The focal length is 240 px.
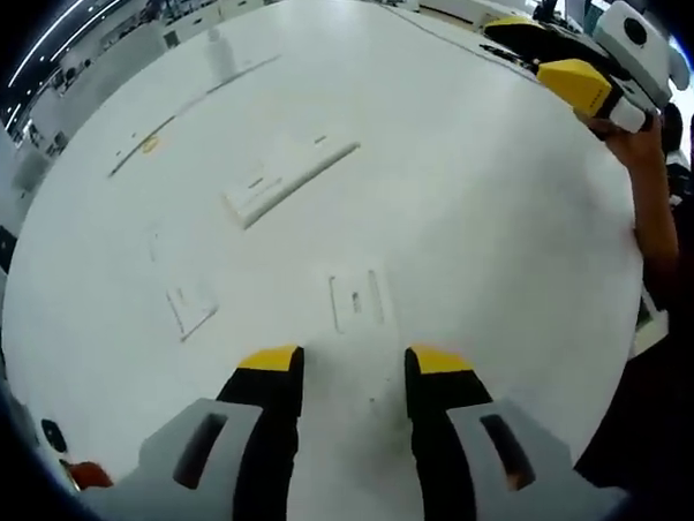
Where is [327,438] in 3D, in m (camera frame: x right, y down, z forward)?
(-0.011, 0.103, 0.113)

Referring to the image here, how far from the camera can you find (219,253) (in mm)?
155

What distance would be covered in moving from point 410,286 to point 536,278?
10.1 cm

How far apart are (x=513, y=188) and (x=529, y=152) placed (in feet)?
0.237

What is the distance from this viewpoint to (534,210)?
0.160 m

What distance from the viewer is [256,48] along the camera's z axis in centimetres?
29.6

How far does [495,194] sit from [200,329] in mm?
239

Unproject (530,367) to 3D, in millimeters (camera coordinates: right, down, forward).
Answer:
(123, 74, 118)

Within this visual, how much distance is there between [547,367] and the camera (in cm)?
11.6

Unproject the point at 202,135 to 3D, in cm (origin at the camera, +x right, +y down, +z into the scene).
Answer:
(-15.8, -13.2, 20.5)

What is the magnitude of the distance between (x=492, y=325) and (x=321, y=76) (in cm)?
30.7

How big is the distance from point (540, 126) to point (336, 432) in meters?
0.381

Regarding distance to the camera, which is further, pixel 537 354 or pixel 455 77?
pixel 455 77

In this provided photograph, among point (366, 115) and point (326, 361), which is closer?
point (326, 361)

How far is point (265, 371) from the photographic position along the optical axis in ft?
0.285

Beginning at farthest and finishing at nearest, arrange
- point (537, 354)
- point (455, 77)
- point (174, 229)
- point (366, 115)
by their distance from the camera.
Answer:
point (455, 77)
point (366, 115)
point (174, 229)
point (537, 354)

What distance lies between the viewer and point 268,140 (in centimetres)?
19.2

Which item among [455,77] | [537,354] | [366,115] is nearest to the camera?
[537,354]

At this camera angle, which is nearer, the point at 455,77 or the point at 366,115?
the point at 366,115

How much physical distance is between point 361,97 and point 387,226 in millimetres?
156

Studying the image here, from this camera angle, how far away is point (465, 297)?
13.9 centimetres

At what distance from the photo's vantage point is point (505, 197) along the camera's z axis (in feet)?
0.539

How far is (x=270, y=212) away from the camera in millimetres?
165
